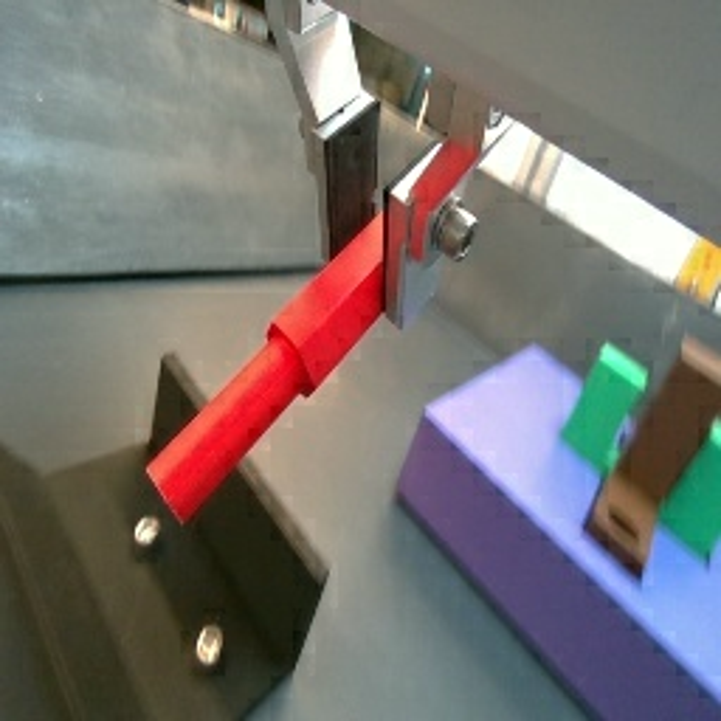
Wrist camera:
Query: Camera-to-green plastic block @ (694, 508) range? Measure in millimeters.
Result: 272 mm
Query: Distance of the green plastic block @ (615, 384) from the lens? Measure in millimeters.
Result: 293 mm
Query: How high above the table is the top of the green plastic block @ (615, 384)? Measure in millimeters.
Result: 108 mm
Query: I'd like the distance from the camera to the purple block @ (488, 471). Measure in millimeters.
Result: 252 mm
